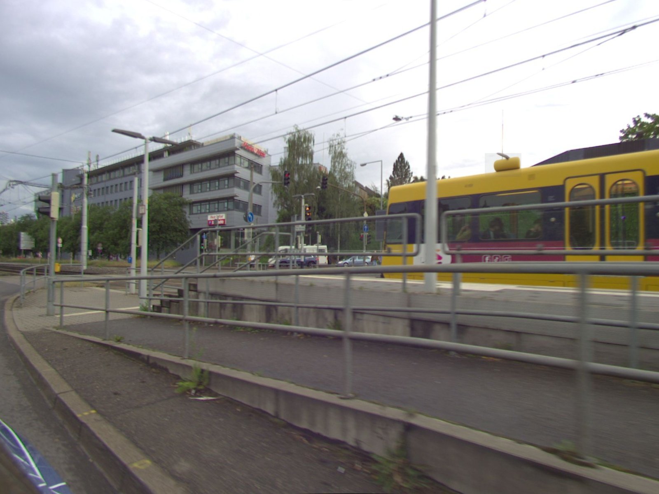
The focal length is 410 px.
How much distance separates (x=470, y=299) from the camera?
13.4 feet

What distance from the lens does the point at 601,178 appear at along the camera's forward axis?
813cm

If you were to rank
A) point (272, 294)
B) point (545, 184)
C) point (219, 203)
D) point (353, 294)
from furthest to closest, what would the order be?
point (219, 203) > point (545, 184) > point (272, 294) > point (353, 294)

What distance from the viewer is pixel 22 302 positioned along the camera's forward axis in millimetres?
12401

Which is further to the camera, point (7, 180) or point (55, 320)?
point (7, 180)

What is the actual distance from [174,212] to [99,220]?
1970 centimetres

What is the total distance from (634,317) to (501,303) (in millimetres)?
1053

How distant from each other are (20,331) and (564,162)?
11322mm

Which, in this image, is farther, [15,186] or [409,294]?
[15,186]

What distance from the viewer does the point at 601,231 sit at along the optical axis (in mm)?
8164

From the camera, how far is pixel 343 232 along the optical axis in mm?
57173

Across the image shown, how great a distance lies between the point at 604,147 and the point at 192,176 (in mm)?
71765

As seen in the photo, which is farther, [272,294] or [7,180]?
[7,180]

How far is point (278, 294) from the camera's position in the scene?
6240 millimetres

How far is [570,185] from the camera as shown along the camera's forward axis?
28.0 ft

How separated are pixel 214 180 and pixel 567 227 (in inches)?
2571

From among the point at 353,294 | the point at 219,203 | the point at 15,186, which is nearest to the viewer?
the point at 353,294

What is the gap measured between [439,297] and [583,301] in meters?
1.33

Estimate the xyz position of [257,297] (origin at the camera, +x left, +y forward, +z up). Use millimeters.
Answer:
(1135, 6602, -775)

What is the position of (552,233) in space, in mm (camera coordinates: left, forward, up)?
(-4884, 8776, 288)

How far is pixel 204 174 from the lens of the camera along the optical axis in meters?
70.7

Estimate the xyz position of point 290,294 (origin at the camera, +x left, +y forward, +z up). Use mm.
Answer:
(561, 6052, -685)

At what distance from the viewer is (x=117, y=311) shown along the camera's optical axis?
10.4 meters
